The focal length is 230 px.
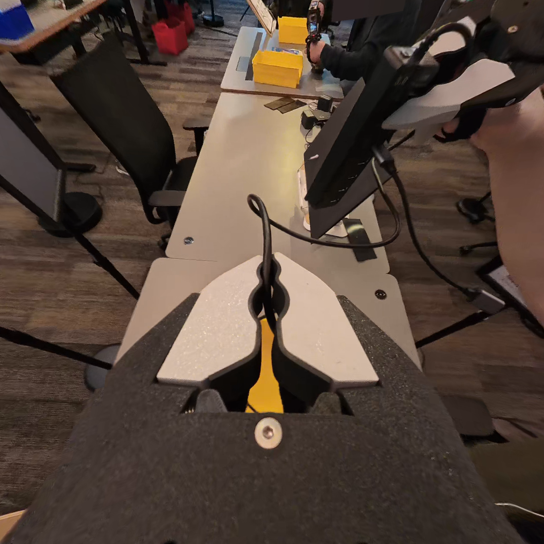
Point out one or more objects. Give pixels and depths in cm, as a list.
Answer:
- bench (249, 164): 103.5 cm

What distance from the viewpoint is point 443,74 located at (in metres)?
0.208

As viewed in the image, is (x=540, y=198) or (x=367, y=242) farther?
(x=367, y=242)

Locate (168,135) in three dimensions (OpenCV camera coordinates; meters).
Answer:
(-0.548, -0.724, 1.222)

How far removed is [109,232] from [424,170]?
2.812 meters

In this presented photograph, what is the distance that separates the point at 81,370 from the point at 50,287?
23.02 inches

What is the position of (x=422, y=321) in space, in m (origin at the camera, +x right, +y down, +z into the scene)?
(0.933, 0.304, 1.421)

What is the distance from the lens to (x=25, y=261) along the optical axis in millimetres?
1458

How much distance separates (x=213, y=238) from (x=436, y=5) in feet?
5.668

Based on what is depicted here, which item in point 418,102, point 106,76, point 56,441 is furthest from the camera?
point 56,441

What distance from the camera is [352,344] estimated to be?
75mm

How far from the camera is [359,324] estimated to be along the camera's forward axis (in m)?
0.082

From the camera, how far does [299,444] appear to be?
0.048m

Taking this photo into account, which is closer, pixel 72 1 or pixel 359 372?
pixel 359 372

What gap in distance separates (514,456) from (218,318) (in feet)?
2.767

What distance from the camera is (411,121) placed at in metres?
0.197

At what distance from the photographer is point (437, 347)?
1351 millimetres

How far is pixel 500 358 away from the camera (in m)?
1.336
